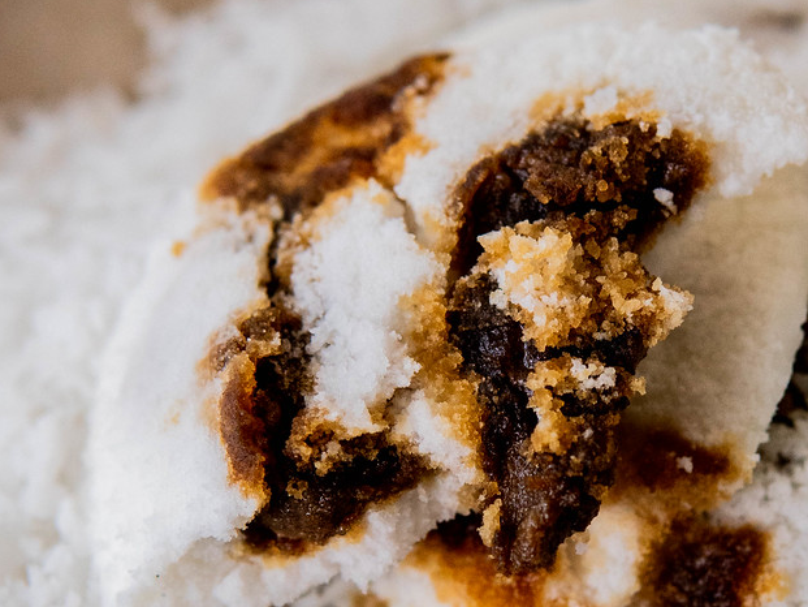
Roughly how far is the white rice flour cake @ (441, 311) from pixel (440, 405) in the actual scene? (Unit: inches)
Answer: 0.3 inches.
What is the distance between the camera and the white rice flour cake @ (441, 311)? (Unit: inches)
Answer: 5.7 inches.
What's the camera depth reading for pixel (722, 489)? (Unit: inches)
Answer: 5.9 inches.
